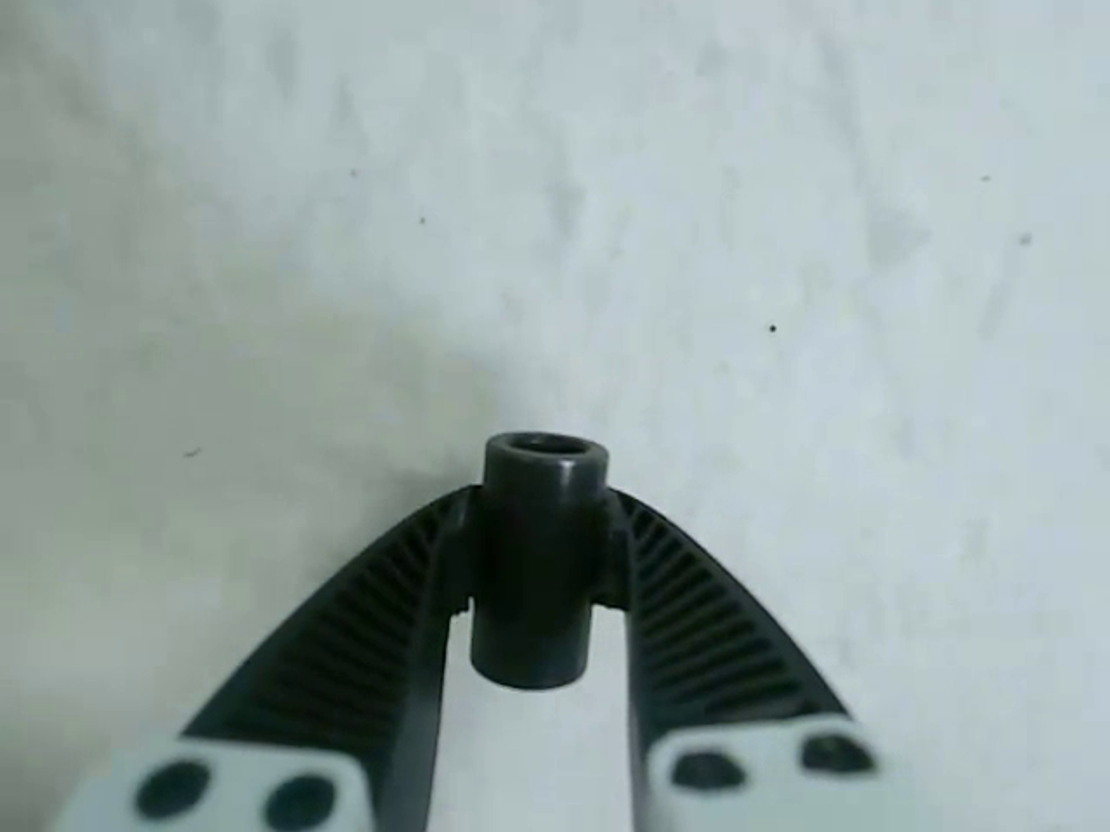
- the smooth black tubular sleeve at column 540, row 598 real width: 0.019 meters
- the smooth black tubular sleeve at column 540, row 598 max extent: 0.040 meters
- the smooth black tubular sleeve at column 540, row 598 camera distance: 0.120 meters
